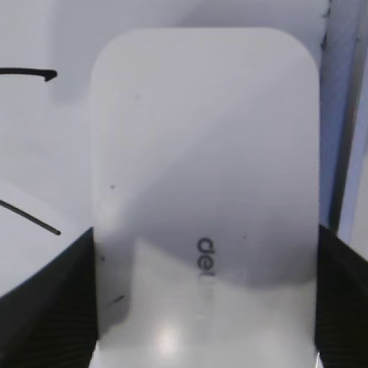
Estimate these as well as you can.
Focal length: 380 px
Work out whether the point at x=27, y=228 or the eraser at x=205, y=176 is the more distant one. The point at x=27, y=228.
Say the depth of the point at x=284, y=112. About 96 mm.
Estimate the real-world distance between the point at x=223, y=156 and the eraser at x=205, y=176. About 7 mm.
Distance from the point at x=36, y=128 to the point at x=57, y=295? About 76 mm.
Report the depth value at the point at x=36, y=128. About 138 mm.
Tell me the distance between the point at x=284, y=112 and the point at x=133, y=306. About 66 mm.
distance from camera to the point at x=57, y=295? About 82 mm.
